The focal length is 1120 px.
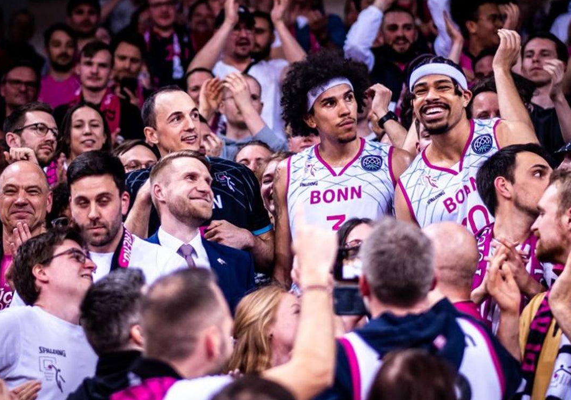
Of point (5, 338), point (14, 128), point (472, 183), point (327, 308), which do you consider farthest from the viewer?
point (14, 128)

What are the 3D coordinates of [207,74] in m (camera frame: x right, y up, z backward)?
(-0.67, 1.09, -9.62)

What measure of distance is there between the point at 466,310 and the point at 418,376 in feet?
4.62

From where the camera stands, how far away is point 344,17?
12.3m

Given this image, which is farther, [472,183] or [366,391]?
[472,183]

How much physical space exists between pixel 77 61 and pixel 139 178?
142 inches

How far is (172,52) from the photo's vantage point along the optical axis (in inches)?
440

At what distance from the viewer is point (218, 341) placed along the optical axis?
3987mm

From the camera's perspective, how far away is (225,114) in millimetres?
9711

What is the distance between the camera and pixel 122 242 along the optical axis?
662 cm

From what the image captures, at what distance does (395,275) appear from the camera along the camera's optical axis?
4146 mm

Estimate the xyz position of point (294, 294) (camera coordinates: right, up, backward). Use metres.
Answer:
(0.05, -0.50, -5.96)

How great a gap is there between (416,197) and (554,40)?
9.94ft

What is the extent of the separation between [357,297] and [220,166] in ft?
10.8

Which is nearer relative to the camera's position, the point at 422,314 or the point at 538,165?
the point at 422,314

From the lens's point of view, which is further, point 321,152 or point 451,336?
point 321,152

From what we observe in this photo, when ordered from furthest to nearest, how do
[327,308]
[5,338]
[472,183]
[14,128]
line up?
[14,128]
[472,183]
[5,338]
[327,308]

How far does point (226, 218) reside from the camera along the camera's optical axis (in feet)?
24.5

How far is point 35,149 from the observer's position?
844 cm

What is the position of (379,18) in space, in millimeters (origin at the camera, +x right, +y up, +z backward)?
(837, 1612, -9913)

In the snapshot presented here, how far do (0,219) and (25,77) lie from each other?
10.4ft

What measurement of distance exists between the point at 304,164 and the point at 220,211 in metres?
0.65

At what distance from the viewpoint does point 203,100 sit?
349 inches
